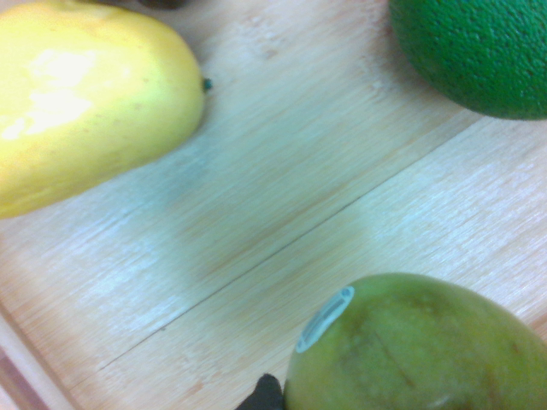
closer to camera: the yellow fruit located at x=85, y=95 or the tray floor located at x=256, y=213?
yellow fruit
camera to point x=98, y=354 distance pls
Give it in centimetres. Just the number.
21.4
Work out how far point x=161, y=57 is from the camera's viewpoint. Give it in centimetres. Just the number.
16.7
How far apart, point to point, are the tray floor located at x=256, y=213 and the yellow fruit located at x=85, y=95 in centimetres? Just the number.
8.3
